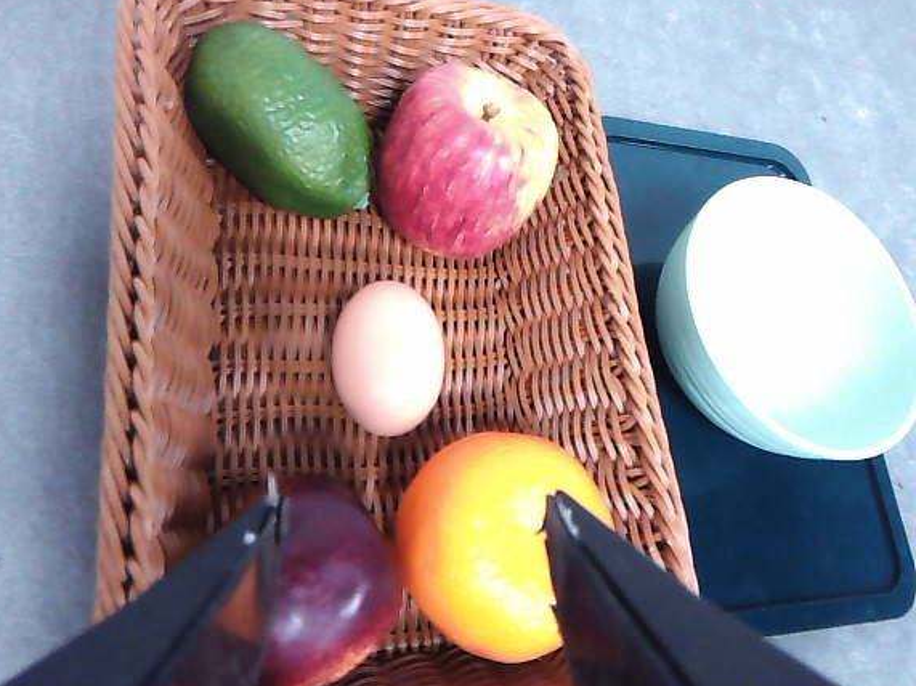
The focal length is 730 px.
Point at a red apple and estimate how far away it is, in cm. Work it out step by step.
Position in the image: (472, 141)
Edge pixels: (423, 245), (506, 80)
Apparent span = sqrt((506 - 423)^2 + (245 - 80)^2) = 185 px
True span: about 7.5 cm
Depth = focal length * true span / apparent span = 730 * 7.5 / 185 = 29.6 cm
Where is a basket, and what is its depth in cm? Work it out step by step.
Position in the image: (230, 284)
Edge pixels: (112, 287), (628, 261)
Apparent span = sqrt((628 - 112)^2 + (287 - 261)^2) = 517 px
True span: about 20.0 cm
Depth = focal length * true span / apparent span = 730 * 20.0 / 517 = 28.2 cm
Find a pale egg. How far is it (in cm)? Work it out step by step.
Position in the image: (387, 342)
Edge pixels: (388, 281), (388, 435)
Apparent span = 435 - 281 = 154 px
True span: about 5.9 cm
Depth = focal length * true span / apparent span = 730 * 5.9 / 154 = 28.0 cm
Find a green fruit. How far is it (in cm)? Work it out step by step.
Position in the image: (268, 109)
Edge pixels: (235, 172), (327, 72)
Apparent span = sqrt((327 - 235)^2 + (172 - 72)^2) = 136 px
True span: about 5.3 cm
Depth = focal length * true span / apparent span = 730 * 5.3 / 136 = 28.4 cm
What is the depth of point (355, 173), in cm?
28.8
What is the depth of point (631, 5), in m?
0.459
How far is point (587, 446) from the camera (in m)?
0.295
